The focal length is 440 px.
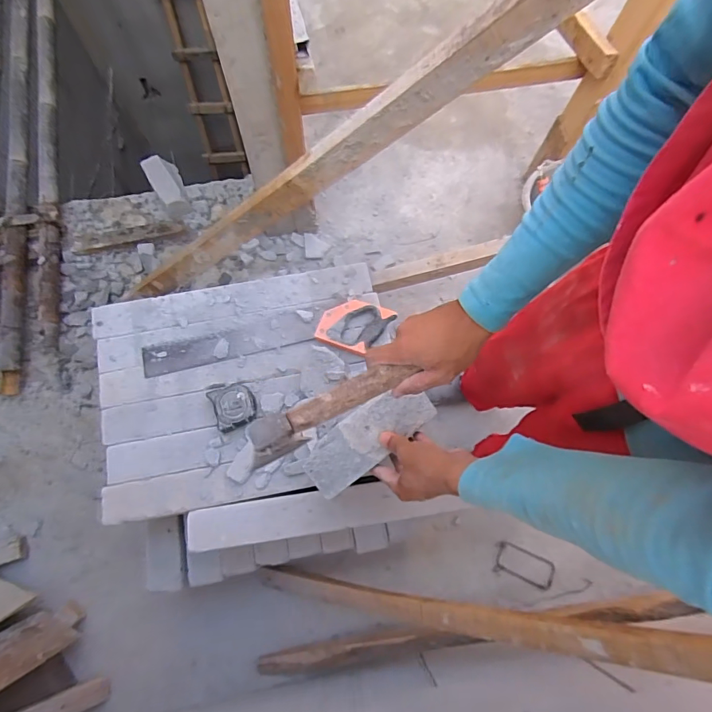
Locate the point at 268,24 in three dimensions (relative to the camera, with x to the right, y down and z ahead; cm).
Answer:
(-16.3, -61.5, 81.3)

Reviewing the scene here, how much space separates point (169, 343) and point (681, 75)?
2.808 feet

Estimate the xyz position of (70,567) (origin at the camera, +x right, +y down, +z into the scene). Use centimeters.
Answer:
(-70.5, 52.2, 108.2)

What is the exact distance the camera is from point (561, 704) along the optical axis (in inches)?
28.43

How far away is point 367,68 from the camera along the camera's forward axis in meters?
1.63

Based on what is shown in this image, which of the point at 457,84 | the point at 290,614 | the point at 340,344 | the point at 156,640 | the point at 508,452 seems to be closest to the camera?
the point at 508,452

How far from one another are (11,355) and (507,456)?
4.221 ft

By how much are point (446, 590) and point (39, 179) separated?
1637 mm

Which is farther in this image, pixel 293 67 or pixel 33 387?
pixel 33 387

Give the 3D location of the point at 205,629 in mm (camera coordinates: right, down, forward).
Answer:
(-357, 648, 1039)

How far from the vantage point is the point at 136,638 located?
992 mm

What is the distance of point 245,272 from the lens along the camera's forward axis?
1355 mm

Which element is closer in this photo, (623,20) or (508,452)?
(508,452)

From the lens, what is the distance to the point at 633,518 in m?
0.31

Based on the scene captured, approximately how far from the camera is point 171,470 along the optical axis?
0.81 m

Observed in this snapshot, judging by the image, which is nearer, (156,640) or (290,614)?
(156,640)

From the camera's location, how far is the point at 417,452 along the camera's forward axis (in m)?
0.52

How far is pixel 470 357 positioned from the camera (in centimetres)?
46.2

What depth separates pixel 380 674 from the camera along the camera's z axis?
0.96m

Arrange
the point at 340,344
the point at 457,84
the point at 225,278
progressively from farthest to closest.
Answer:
the point at 225,278, the point at 340,344, the point at 457,84

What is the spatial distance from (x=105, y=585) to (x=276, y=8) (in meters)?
1.31

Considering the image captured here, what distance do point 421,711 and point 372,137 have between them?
1.00 meters

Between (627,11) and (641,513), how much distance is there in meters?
1.13
